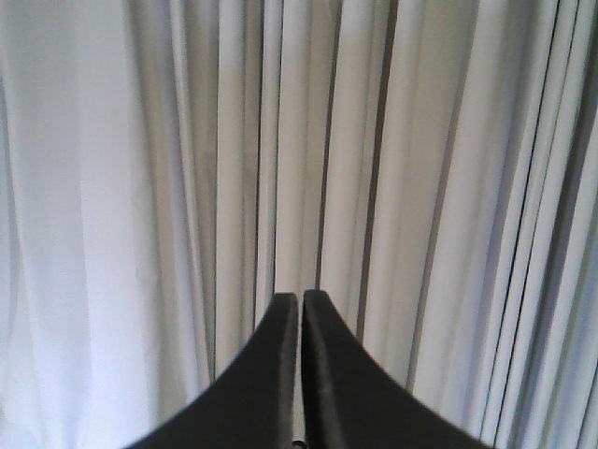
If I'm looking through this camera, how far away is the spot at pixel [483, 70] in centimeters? 72.2 cm
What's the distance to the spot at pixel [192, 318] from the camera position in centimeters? 89.9 cm
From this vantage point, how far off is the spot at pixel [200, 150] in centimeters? 81.6 cm
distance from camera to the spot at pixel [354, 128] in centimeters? 77.0 cm
